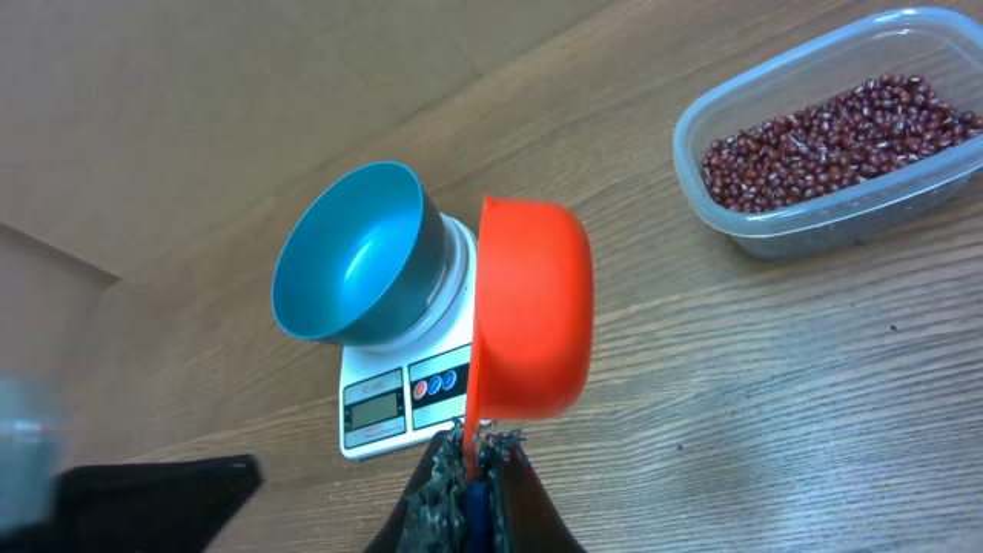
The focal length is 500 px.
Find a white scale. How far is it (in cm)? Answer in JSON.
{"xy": [404, 375], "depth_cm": 42.0}
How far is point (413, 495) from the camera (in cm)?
6.8
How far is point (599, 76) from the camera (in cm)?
50.1
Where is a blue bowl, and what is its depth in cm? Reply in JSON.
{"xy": [360, 266], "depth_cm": 48.5}
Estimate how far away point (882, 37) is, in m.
0.289
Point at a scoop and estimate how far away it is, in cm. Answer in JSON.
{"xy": [555, 317], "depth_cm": 8.9}
